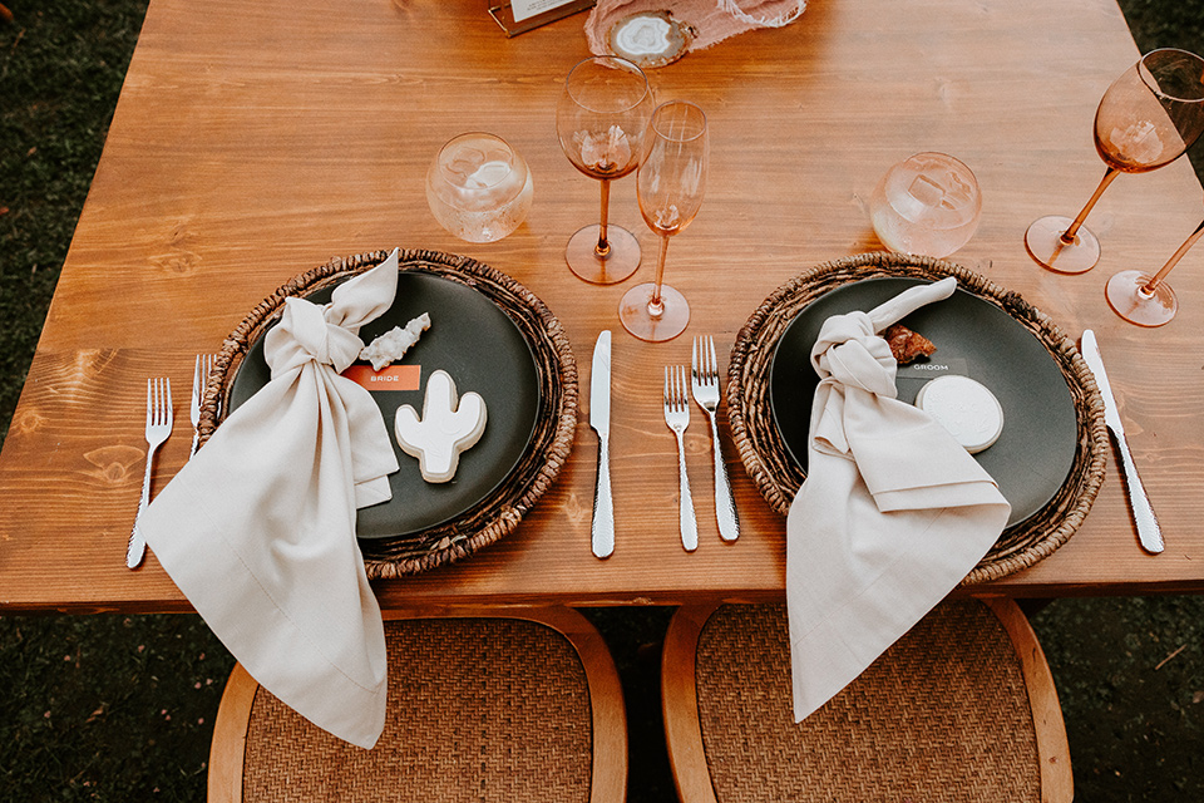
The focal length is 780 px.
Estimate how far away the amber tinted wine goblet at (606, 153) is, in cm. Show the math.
Edge pixels: (604, 54), (604, 284)
Real size ≈ 24.9 cm
Apparent size = 284 - 54 = 230 px
Distance = focal length * real size / apparent size = 780 * 24.9 / 230 = 84.4 cm
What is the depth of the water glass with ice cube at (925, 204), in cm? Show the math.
Edge pixels: (869, 204), (981, 204)
Real size ≈ 13.6 cm
Apparent size = 981 - 869 = 112 px
Distance = focal length * real size / apparent size = 780 * 13.6 / 112 = 94.7 cm
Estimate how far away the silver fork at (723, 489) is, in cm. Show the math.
Edge pixels: (699, 336), (726, 541)
Real size ≈ 22.8 cm
Apparent size = sqrt((726 - 699)^2 + (541 - 336)^2) = 207 px
Distance = focal length * real size / apparent size = 780 * 22.8 / 207 = 85.9 cm
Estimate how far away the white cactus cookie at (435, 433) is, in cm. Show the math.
Edge pixels: (481, 395), (423, 478)
Real size ≈ 10.1 cm
Apparent size = sqrt((481 - 423)^2 + (478 - 395)^2) = 101 px
Distance = focal length * real size / apparent size = 780 * 10.1 / 101 = 78.0 cm
